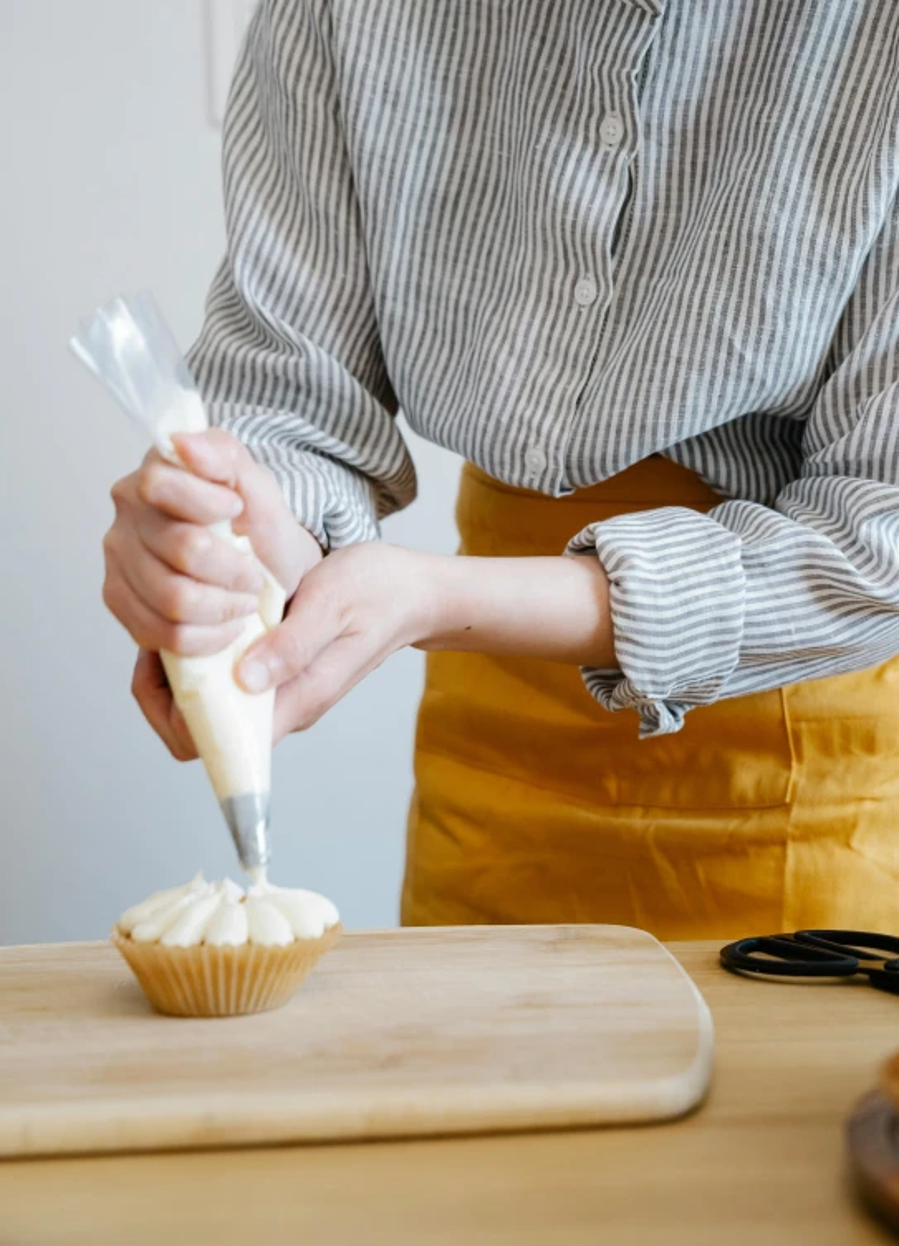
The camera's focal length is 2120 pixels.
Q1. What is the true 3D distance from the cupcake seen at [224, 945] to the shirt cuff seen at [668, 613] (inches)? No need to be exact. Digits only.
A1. 8

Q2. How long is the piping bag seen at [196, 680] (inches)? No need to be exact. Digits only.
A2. 8

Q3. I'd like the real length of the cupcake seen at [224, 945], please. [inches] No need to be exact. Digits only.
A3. 3

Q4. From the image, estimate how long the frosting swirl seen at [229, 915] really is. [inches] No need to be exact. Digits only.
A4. 3

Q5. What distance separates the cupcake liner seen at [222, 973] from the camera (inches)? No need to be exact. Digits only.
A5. 27

